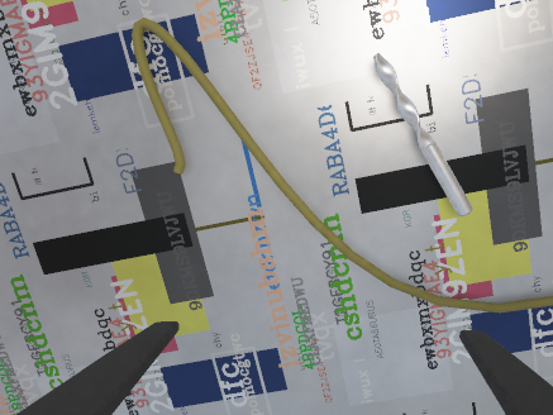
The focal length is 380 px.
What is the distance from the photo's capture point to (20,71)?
0.284 metres

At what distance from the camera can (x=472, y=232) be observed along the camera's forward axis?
0.836 ft

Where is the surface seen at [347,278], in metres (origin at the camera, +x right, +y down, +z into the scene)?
(0.053, 0.052, 0.275)

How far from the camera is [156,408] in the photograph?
31.9cm

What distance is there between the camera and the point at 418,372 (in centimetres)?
28.0

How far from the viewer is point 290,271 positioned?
0.281 m

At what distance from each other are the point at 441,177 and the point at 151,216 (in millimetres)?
205

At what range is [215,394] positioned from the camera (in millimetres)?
309

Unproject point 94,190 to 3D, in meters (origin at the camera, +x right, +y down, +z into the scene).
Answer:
(-0.128, -0.012, 0.292)

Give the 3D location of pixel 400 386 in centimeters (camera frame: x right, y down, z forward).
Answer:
(9.7, 13.9, 28.5)

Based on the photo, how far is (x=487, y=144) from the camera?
24.3 centimetres

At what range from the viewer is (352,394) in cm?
29.2

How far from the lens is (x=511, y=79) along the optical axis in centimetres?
23.4
